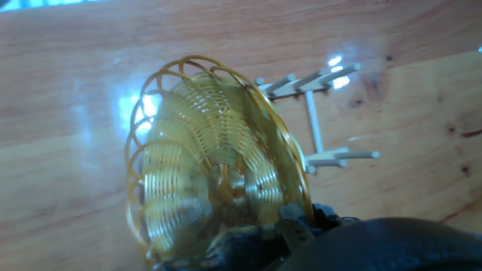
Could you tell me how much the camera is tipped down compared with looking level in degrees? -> 76 deg
